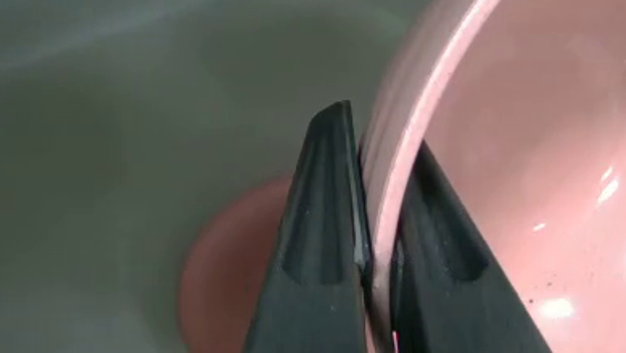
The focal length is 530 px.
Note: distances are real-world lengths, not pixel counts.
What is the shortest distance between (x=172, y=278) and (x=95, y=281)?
49 millimetres

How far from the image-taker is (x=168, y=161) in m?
0.415

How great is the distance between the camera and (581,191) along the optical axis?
0.528ft

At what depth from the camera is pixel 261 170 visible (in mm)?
404

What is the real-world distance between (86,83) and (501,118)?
44.5 cm

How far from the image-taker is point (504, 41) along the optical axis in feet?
0.430

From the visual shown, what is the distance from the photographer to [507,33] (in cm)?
13.0

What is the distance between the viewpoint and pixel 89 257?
1.152 ft

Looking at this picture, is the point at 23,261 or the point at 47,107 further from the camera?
the point at 47,107

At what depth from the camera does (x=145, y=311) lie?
1.050ft

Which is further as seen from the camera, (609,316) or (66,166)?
(66,166)

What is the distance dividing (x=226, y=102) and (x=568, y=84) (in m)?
0.356

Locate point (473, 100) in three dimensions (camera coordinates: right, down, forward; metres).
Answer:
(0.042, -0.020, 0.137)

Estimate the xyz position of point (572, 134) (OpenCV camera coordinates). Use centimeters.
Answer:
(7.7, -1.3, 15.5)

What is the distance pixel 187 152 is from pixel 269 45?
0.167 metres

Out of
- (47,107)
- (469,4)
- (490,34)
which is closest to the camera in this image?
(469,4)

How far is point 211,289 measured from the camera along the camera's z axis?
30.5 centimetres

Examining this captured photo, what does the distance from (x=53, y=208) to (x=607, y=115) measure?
0.359m

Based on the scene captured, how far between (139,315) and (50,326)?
0.051 m

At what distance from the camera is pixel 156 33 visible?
1.824ft

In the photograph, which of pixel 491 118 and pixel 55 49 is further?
pixel 55 49

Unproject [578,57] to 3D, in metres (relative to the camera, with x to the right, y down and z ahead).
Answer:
(0.074, -0.033, 0.144)

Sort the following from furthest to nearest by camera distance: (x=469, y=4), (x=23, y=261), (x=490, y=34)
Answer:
(x=23, y=261)
(x=490, y=34)
(x=469, y=4)
